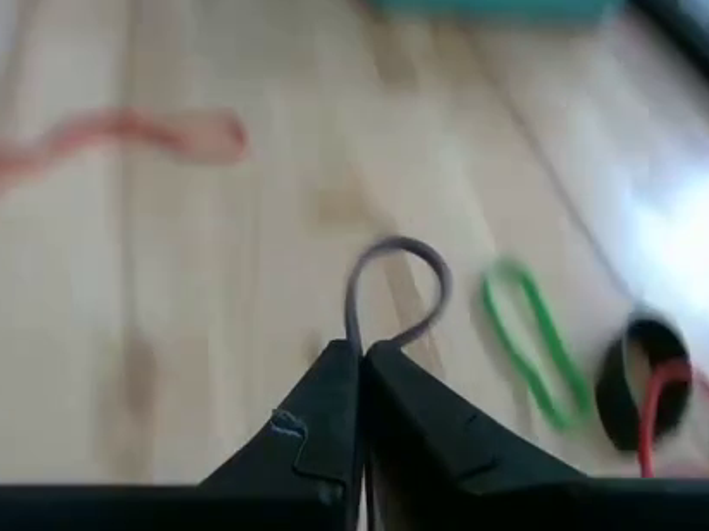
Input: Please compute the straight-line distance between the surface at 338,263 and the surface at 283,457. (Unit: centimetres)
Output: 18.3 centimetres
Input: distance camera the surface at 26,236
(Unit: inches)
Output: 9.0 inches
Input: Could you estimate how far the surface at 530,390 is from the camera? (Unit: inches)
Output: 8.5 inches
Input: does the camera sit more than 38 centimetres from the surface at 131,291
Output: no
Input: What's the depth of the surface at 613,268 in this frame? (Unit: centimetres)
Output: 26.2 centimetres
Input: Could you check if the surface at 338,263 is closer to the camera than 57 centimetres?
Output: yes
